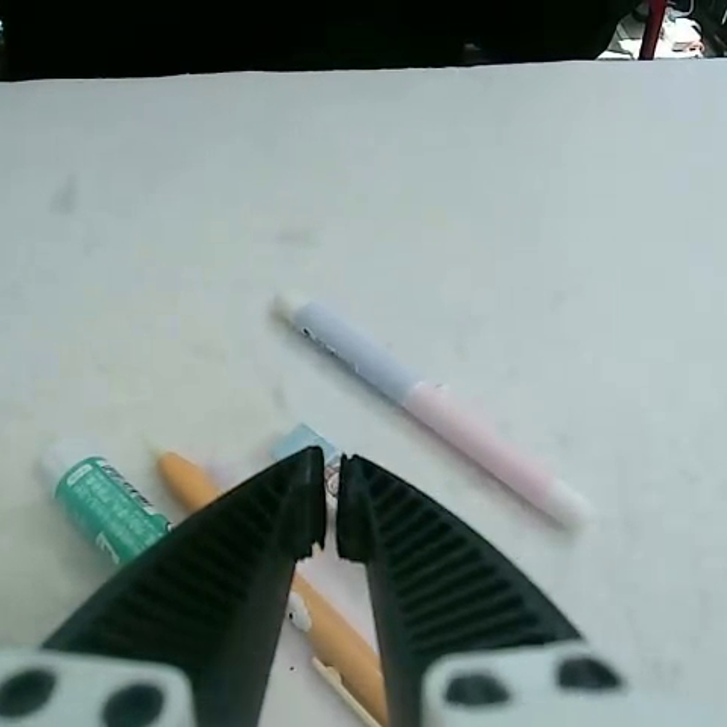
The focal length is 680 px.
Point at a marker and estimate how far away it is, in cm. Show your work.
Position in the image: (355, 349)
Edges: (282, 296), (585, 520)
Apparent size = sqrt((585 - 282)^2 + (520 - 296)^2) = 377 px
Actual size: about 13.7 cm
Depth = focal length * actual size / apparent size = 680 * 13.7 / 377 = 24.7 cm
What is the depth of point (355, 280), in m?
0.274
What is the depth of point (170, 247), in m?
0.283
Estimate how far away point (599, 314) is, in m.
0.267
